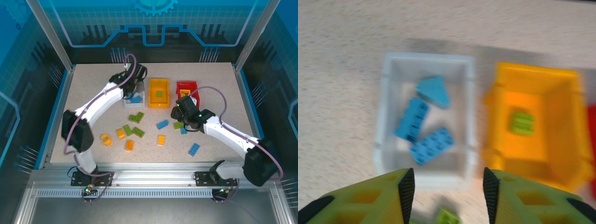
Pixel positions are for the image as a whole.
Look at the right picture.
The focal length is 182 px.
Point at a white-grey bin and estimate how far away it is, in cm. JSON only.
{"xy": [428, 58], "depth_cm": 24.3}
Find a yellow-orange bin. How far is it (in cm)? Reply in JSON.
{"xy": [558, 121], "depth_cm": 27.1}
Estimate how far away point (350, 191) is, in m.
0.066
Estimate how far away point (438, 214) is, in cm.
26.6
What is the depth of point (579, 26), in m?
0.372
